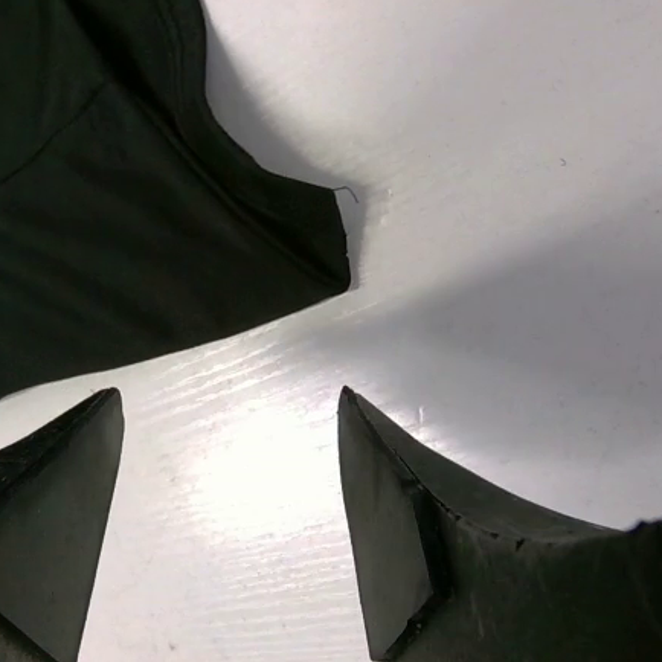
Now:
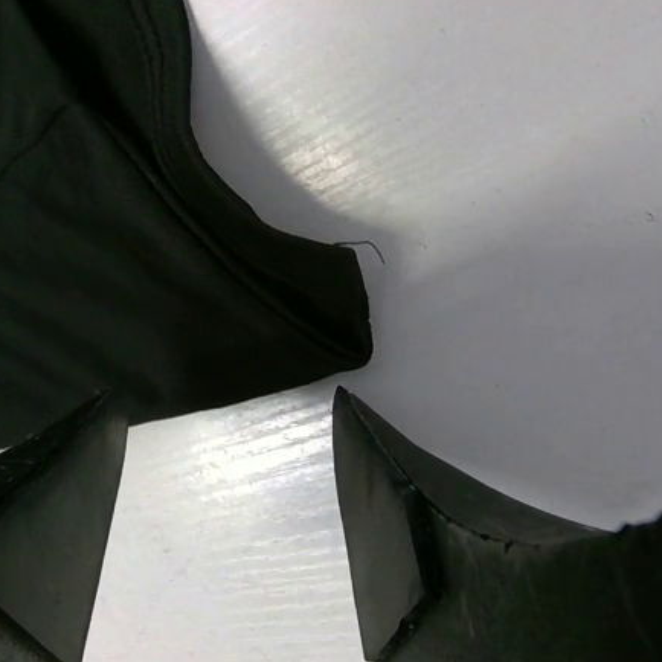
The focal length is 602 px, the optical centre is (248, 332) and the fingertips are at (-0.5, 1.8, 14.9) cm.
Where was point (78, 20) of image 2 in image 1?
[115, 18]
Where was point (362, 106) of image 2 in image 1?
[341, 81]
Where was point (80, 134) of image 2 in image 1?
[114, 108]
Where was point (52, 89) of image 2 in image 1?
[92, 71]
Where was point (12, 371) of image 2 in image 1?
[46, 316]
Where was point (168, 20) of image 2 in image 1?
[188, 18]
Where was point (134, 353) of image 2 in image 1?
[151, 293]
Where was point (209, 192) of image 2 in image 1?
[220, 150]
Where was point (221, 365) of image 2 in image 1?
[225, 299]
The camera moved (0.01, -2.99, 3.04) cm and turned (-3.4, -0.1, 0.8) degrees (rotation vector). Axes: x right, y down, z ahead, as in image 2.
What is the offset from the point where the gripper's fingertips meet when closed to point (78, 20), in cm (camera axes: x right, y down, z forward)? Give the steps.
Match in image 1: (115, 18)
Lens distortion: small
With the camera's turn undone = (115, 18) rotated by (3.4, 0.1, -0.8) degrees = (107, -27)
Disparity in y = -27 - 20 = -47 px
Pixels from centre = -27 - 332 = -359 px
Depth = (focal length * move down - pixels from centre * move ahead) / disparity = (602 * (-2.99) - (-359) * 3.04) / (-47) = (-1799.98 - (-1091.36)) / (-47) = -708.62 / (-47) = 15.1 cm
Right of the camera = (x - centre x) * depth / focal length = (78 - 248) * 15.1 / 602 = -4.3 cm
Down from the camera = (y - centre y) * depth / focal length = (20 - 332) * 15.1 / 602 = -7.8 cm
Offset = (right, down, depth) - fingertips = (-4.3, -7.8, 15.1) - (-0.5, 1.8, 14.9) = (-3.8, -9.6, 0.2) cm
Between the fingers? no
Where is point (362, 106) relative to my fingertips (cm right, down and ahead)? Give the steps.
Match in image 1: (341, 81)
Lens distortion: small
With the camera's turn undone = (341, 81) rotated by (3.4, 0.1, -0.8) degrees = (341, 37)
Disparity in y = 37 - 106 = -69 px
Pixels from centre = 37 - 332 = -295 px
Depth = (focal length * move down - pixels from centre * move ahead) / disparity = (602 * (-2.99) - (-295) * 3.04) / (-69) = (-1799.98 - (-896.8)) / (-69) = -903.18 / (-69) = 13.1 cm
Right of the camera = (x - centre x) * depth / focal length = (362 - 248) * 13.1 / 602 = 2.5 cm
Down from the camera = (y - centre y) * depth / focal length = (106 - 332) * 13.1 / 602 = -4.9 cm
Offset = (right, down, depth) - fingertips = (2.5, -4.9, 13.1) - (-0.5, 1.8, 14.9) = (3.0, -6.7, -1.8) cm
Between the fingers? no
